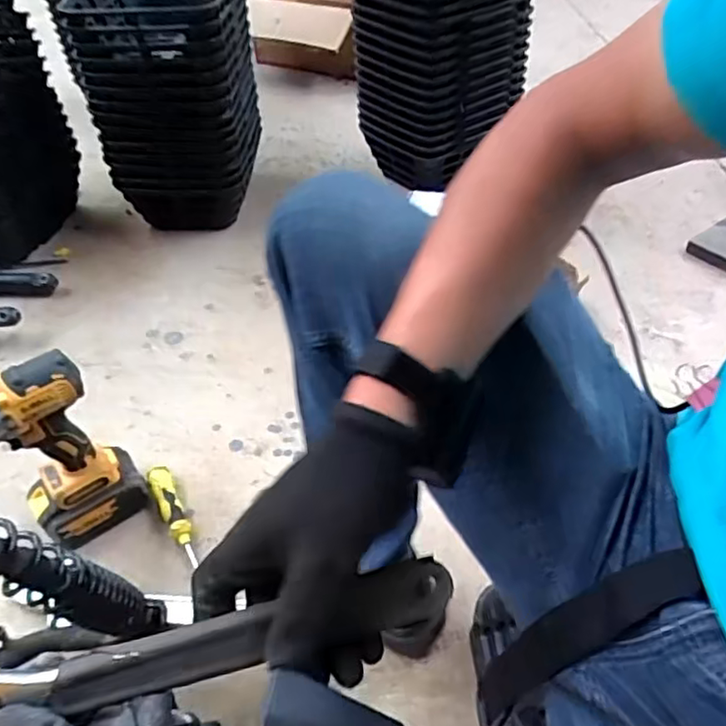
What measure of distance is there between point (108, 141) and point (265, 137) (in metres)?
0.56

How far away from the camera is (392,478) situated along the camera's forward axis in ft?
1.04

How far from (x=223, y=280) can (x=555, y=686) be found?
3.162 feet

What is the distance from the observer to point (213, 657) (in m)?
0.31

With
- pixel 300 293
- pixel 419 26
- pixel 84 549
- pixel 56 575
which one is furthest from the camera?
pixel 419 26

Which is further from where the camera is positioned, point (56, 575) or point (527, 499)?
point (56, 575)

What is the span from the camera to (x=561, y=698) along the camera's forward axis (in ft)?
1.23

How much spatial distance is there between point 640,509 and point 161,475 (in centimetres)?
63.1

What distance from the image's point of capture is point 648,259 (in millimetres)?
1184

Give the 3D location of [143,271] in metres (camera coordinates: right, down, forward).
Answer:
(-0.431, -0.181, 1.198)

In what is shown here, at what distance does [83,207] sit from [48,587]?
1.11 m

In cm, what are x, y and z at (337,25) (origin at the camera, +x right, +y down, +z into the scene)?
(-7.6, -103.7, 182.0)

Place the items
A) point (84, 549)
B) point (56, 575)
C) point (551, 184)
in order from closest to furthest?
1. point (551, 184)
2. point (56, 575)
3. point (84, 549)

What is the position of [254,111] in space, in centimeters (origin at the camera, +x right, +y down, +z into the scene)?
(-23.3, -54.4, 129.5)

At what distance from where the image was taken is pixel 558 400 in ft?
1.27

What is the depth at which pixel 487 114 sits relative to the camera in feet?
4.17

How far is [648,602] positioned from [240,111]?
3.731 ft

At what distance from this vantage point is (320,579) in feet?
0.95

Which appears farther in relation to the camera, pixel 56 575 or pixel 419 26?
pixel 419 26

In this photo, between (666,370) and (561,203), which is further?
(666,370)

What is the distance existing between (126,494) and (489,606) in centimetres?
47.1

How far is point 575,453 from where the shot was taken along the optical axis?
37.9cm

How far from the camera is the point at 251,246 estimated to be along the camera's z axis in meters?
1.23
